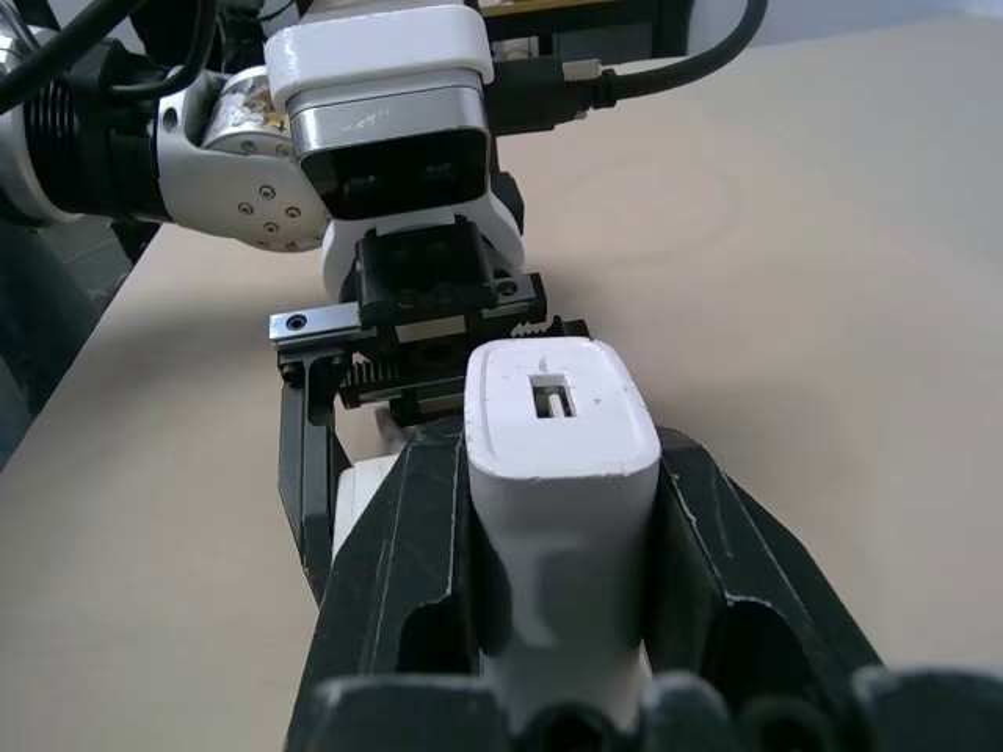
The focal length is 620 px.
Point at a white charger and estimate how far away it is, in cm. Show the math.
Pixel: (561, 439)
Edge pixels: (488, 537), (644, 531)
Span in pixels = √((644 - 488)² + (537 - 531)²) = 156 px
True span ≈ 1.8 cm
Distance from the camera = focal length × true span / span in pixels = 620 × 1.8 / 156 = 7.2 cm
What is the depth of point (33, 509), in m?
0.196
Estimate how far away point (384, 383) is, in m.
0.170
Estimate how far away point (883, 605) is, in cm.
14.1
